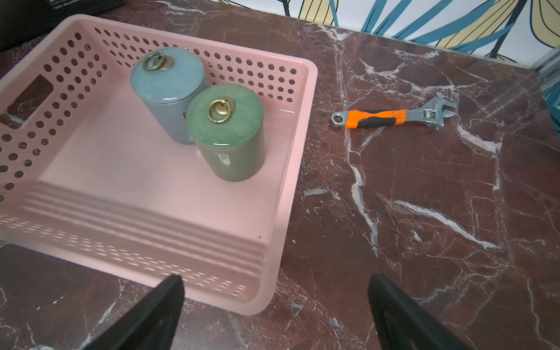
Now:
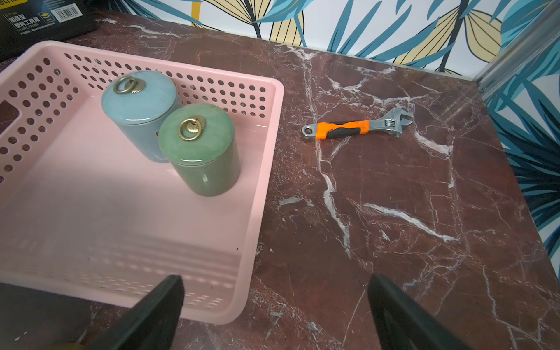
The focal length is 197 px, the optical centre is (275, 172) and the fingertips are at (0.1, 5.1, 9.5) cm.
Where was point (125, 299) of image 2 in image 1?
[153, 280]
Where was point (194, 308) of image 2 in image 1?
[218, 294]
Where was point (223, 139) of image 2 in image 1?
[252, 123]
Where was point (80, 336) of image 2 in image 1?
[110, 306]
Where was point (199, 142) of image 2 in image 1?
[228, 125]
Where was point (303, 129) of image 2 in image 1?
[332, 116]
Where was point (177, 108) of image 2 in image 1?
[204, 88]
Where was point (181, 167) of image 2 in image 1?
[208, 150]
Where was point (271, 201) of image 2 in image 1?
[295, 191]
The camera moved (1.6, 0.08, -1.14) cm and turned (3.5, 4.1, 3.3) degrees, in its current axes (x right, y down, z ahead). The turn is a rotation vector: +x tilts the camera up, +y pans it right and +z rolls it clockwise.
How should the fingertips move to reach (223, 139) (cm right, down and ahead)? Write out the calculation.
Match in image 1: (252, 123)
Lens distortion: small
Corrected for the turn = (252, 123) rotated by (-3.5, -4.1, -3.3) degrees = (236, 137)
Shift in x = 236 - 223 = 13 px
Pixels from centre = 236 - 275 = -39 px
Depth = (focal length · move right - pixels from centre · move ahead) / shift = (197 · 1.6 - (-39) · (-1.14)) / 13 = (315.2 - 44.46) / 13 = 270.74 / 13 = 20.8 cm
Right of the camera ≈ -5.4 cm
Down from the camera ≈ -3.2 cm
From the fingertips = (right, down, depth) - fingertips = (-5.4, -3.2, 20.8) - (0.1, 5.1, 9.5) = (-5.5, -8.3, 11.3) cm
Would the fingertips close on that exact spot? no
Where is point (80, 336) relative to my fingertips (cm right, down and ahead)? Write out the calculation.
Match in image 1: (110, 306)
Lens distortion: small
Corrected for the turn = (110, 306) rotated by (-3.5, -4.1, -3.3) degrees = (85, 345)
Shift in y = 345 - 336 = 9 px, too small to triangulate
Depth ≈ 19.9 cm
Right of the camera ≈ -19.7 cm
Down from the camera ≈ 15.5 cm
From the fingertips = (right, down, depth) - fingertips = (-19.7, 15.5, 19.9) - (0.1, 5.1, 9.5) = (-19.8, 10.4, 10.4) cm
Would the fingertips close on that exact spot? no
